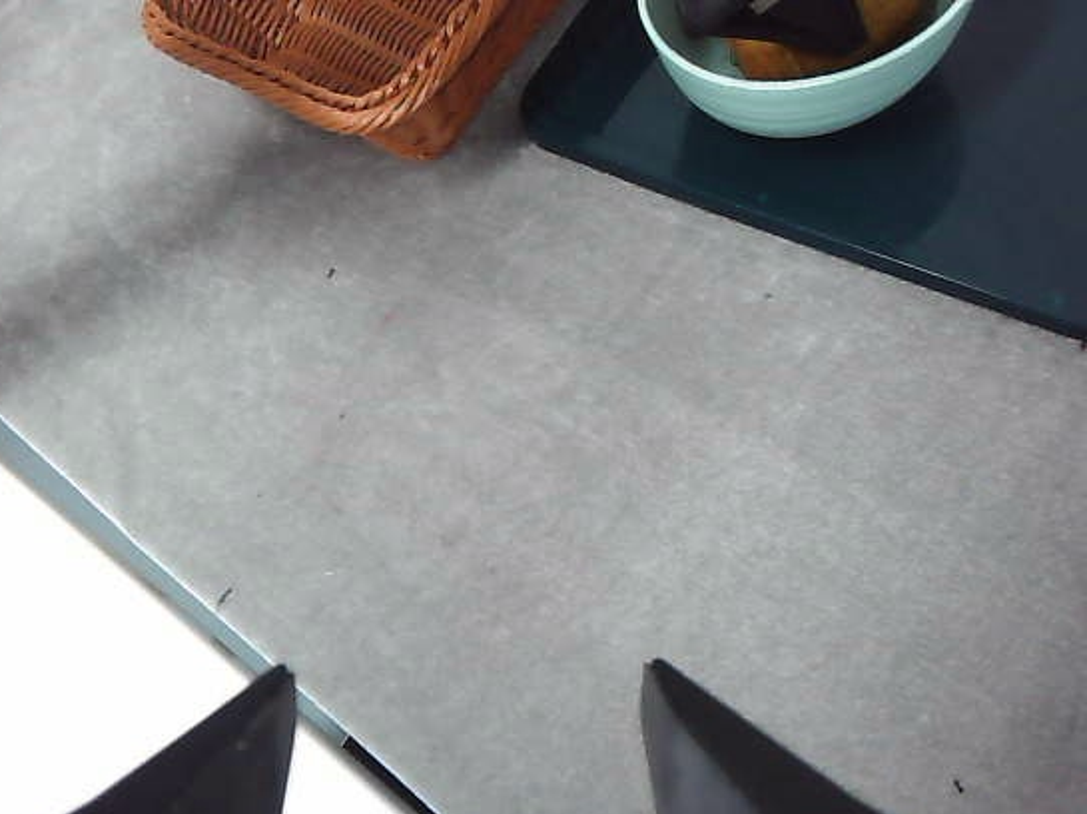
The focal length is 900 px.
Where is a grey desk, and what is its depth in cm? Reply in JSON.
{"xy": [609, 441], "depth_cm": 34.3}
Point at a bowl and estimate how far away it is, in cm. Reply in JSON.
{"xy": [788, 90], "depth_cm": 29.9}
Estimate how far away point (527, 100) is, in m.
0.42
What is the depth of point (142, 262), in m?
0.47
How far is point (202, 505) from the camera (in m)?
0.40
